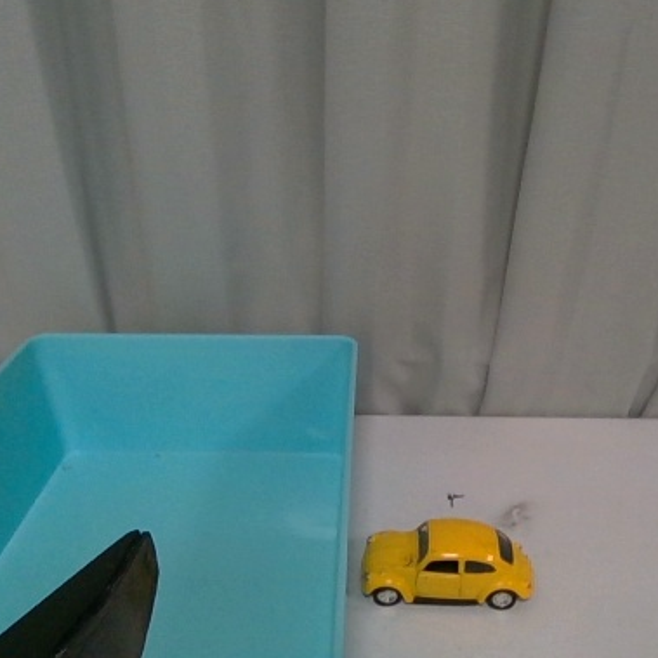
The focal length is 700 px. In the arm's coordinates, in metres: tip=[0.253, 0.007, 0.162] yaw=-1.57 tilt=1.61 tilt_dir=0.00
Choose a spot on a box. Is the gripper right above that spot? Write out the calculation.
Box: at (198, 486)
Spot straight below the gripper: below the picture
Offset right in the picture ~ -0.122 m
Offset up in the picture ~ 0.345 m
Picture right, in the arm's axes = (cos(yaw), sin(yaw)) = (cos(-1.57), sin(-1.57)) = (0.001, -1.000)
Picture up, in the arm's axes = (-sin(yaw), cos(yaw)) = (1.000, 0.001)
Move = offset right * picture right + offset up * picture up = -0.122 * (0.001, -1.000) + 0.345 * (1.000, 0.001) = (0.345, 0.122) m
Target = tip + move = (0.253, 0.007) + (0.345, 0.122) = (0.598, 0.129) m
Length of the move = sqrt(0.345**2 + 0.122**2) = 0.366 m
Lined up (within 0.02 m)? 0.366 >= 0.02, so no
